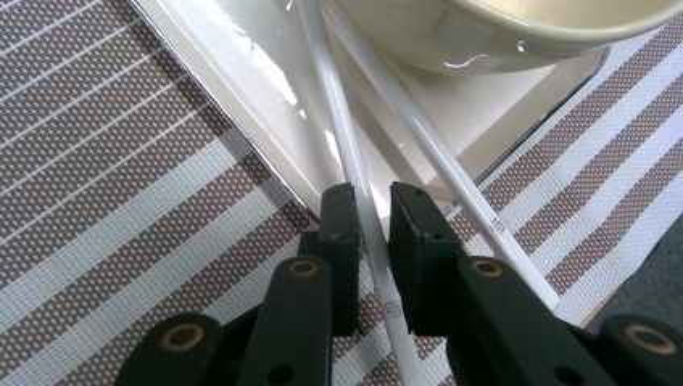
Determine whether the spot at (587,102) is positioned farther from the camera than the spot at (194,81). Yes.
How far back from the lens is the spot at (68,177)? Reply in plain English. Maybe 11.5 centimetres.
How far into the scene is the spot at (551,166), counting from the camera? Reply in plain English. Somewhere near 14.8 centimetres.
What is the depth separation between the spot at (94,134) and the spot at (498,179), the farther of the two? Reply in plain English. 2.7 centimetres behind.
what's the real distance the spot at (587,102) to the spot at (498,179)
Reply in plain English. It comes to 5.9 centimetres.
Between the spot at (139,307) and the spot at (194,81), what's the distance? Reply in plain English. Roughly 8.0 centimetres in a straight line.
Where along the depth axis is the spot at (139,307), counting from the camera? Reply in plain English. It's roughly 11.6 centimetres from the lens.
